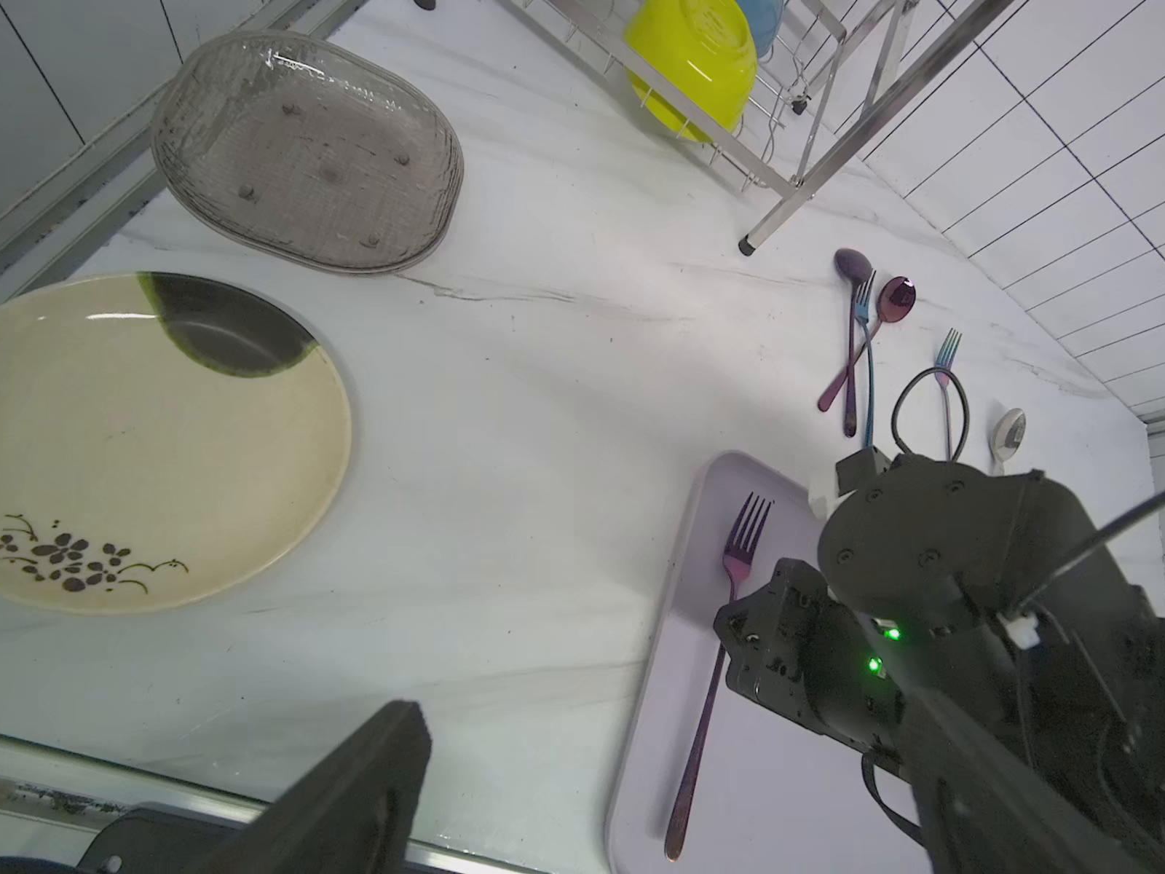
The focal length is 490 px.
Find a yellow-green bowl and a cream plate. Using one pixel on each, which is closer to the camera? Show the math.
Yellow-green bowl: at (690, 38), depth ≈ 35.3 cm
Cream plate: at (137, 432), depth ≈ 22.9 cm
Compare the depths: 22.9 < 35.3
Closer: cream plate
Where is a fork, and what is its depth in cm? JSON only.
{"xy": [739, 550], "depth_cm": 36.2}
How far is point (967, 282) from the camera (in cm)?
64.8
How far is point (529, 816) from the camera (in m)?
0.267
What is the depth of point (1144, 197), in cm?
53.9
